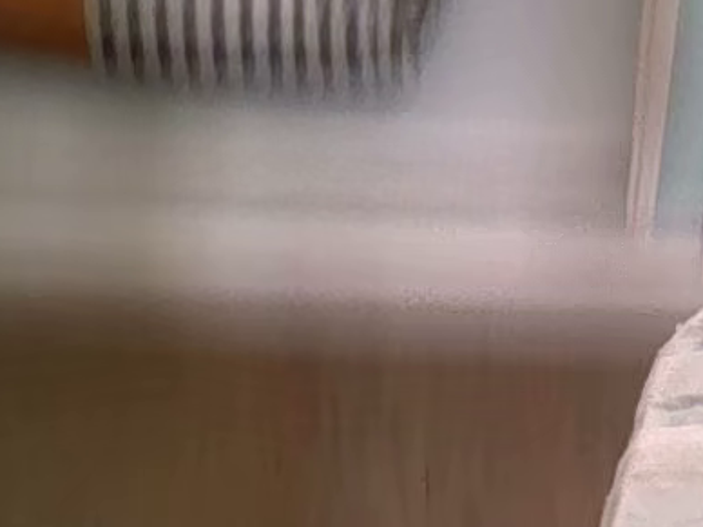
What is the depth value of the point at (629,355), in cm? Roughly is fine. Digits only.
86
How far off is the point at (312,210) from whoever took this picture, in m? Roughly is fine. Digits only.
0.91
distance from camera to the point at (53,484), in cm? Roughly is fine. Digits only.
90
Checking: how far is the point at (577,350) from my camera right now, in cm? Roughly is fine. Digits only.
90
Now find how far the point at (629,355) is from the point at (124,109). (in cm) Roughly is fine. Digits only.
43
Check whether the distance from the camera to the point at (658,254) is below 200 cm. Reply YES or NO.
YES
